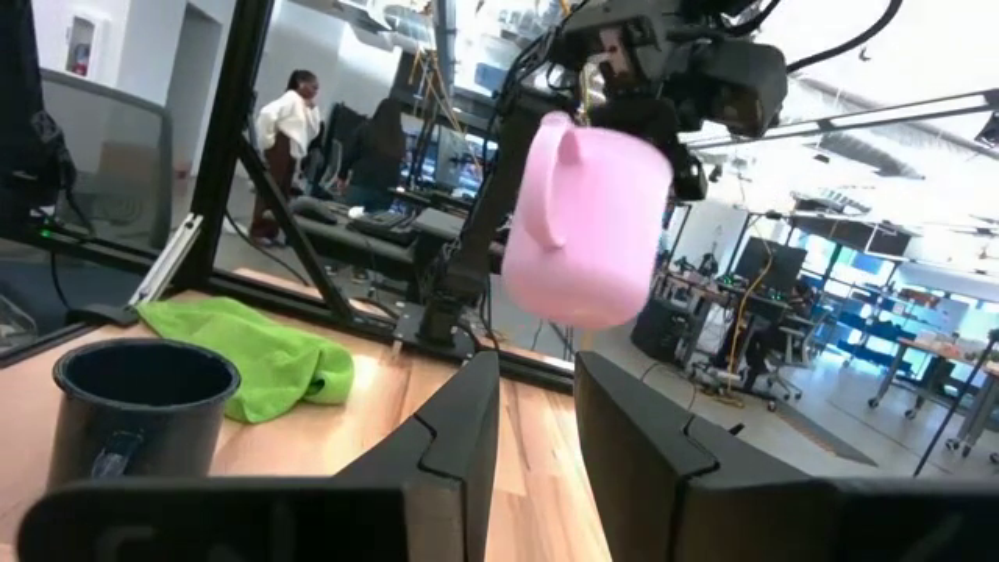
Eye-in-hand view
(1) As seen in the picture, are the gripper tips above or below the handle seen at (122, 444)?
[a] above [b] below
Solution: [a] above
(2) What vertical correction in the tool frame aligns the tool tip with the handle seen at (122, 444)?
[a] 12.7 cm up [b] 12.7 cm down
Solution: [b] 12.7 cm down
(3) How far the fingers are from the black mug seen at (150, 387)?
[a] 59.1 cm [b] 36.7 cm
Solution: [b] 36.7 cm
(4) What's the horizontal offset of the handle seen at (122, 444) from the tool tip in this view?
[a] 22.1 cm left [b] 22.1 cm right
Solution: [a] 22.1 cm left
